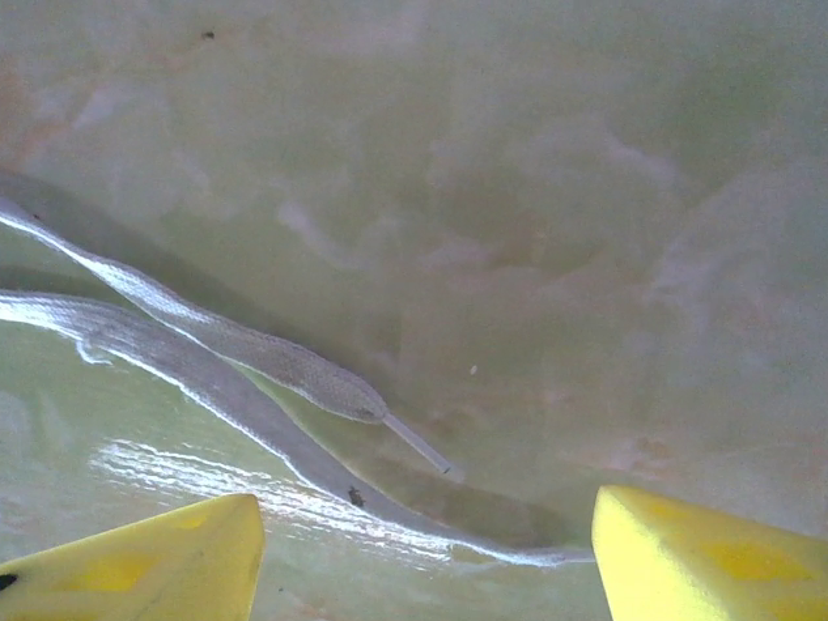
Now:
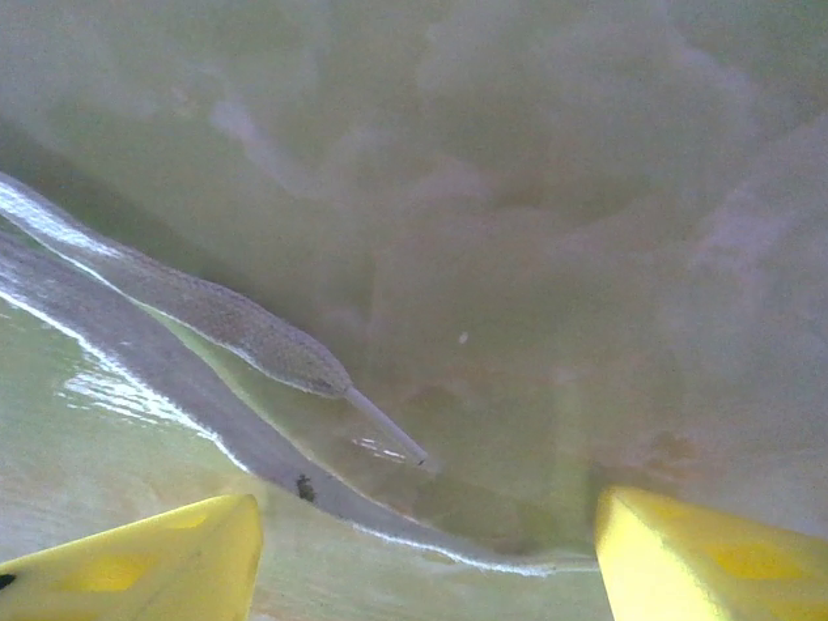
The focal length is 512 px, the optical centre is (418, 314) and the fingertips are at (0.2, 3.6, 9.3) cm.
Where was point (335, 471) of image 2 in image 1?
[377, 485]
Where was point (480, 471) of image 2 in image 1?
[495, 479]
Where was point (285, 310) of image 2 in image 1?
[335, 356]
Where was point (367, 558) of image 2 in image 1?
[407, 561]
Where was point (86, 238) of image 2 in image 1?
[187, 309]
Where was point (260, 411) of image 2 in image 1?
[317, 437]
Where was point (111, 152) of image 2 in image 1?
[205, 245]
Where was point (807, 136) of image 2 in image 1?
[717, 201]
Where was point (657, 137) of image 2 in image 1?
[606, 210]
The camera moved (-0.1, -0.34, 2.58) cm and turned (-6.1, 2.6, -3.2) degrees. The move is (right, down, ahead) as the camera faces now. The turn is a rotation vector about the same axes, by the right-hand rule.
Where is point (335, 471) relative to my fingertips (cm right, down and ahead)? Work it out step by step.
Match in image 1: (377, 485)
Lens distortion: small
Without the rotation = (377, 485) rotated by (6.1, -2.6, 3.2) degrees = (347, 424)
Disparity in y = 424 − 471 = -47 px
Pixels from centre = 424 − 314 = 110 px
Depth = (focal length × move down − pixels from centre × move ahead) ÷ disparity = (512 × (-0.34) − 110 × 2.58) ÷ (-47) = (-174.08 − 283.8) ÷ (-47) = -457.88 ÷ (-47) = 9.7 cm
Right of the camera = (x − centre x) × depth ÷ focal length = (335 − 418) × 9.7 ÷ 512 = -1.6 cm
Down from the camera = (y − centre y) × depth ÷ focal length = (471 − 314) × 9.7 ÷ 512 = 3.0 cm
Offset = (right, down, depth) − fingertips = (-1.6, 3.0, 9.7) − (0.2, 3.6, 9.3) = (-1.8, -0.6, 0.4) cm
Between the fingers? maybe
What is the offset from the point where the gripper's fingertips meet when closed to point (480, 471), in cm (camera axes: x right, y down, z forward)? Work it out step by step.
Match in image 1: (495, 479)
Lens distortion: small
Without the rotation = (495, 479) rotated by (6.1, -2.6, 3.2) degrees = (462, 423)
Disparity in y = 423 − 471 = -48 px
Pixels from centre = 423 − 314 = 109 px
Depth = (focal length × move down − pixels from centre × move ahead) ÷ disparity = (512 × (-0.34) − 109 × 2.58) ÷ (-48) = (-174.08 − 281.22) ÷ (-48) = -455.3 ÷ (-48) = 9.5 cm
Right of the camera = (x − centre x) × depth ÷ focal length = (480 − 418) × 9.5 ÷ 512 = 1.2 cm
Down from the camera = (y − centre y) × depth ÷ focal length = (471 − 314) × 9.5 ÷ 512 = 2.9 cm
Offset = (right, down, depth) − fingertips = (1.2, 2.9, 9.5) − (0.2, 3.6, 9.3) = (1.0, -0.7, 0.2) cm
Between the fingers? yes
